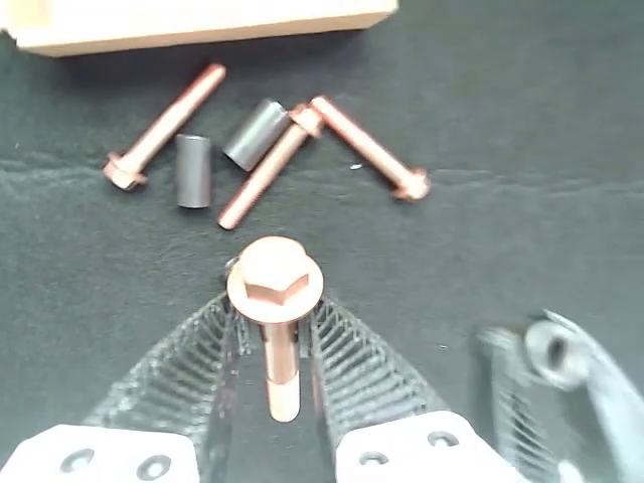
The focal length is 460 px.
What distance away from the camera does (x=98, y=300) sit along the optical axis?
228 millimetres

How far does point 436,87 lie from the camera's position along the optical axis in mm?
225

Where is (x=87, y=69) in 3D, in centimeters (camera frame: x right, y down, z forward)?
(-9.8, -7.1, 19.9)

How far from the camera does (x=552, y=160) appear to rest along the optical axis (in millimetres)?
247

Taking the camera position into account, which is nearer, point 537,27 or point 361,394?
point 361,394

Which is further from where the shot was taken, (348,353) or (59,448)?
(348,353)

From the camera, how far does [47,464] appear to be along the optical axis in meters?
0.070

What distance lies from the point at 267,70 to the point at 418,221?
0.356 ft

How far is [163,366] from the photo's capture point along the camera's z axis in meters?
0.095

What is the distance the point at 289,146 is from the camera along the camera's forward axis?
8.34 inches

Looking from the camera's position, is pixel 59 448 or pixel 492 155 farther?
pixel 492 155

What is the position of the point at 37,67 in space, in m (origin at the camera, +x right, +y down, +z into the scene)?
(-0.119, -0.072, 0.198)

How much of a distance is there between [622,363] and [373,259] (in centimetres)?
18.5

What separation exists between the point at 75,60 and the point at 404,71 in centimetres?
14.8

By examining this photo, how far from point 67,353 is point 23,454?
180 mm

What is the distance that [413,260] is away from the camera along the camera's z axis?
0.819ft

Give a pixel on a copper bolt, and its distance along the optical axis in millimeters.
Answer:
(274,337), 122 millimeters

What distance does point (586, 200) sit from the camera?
257 millimetres
